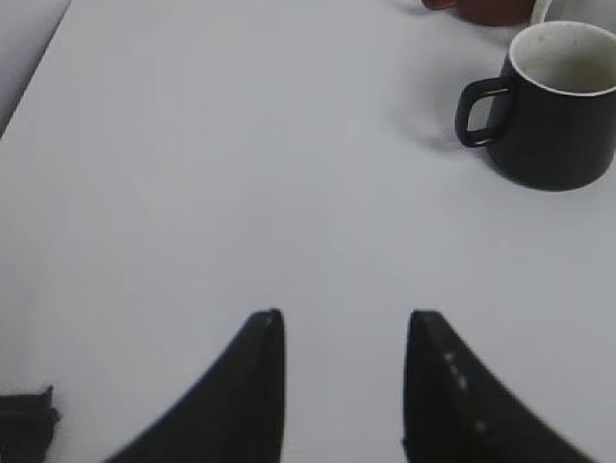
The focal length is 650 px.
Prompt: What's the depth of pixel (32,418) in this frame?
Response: approximately 36.6 cm

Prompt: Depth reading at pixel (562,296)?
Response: approximately 39.6 cm

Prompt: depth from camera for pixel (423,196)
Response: approximately 45.6 cm

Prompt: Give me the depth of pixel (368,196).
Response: approximately 46.0 cm

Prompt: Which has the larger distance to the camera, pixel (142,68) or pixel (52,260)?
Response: pixel (142,68)

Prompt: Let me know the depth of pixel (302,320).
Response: approximately 40.0 cm

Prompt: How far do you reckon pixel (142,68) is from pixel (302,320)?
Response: approximately 30.3 cm

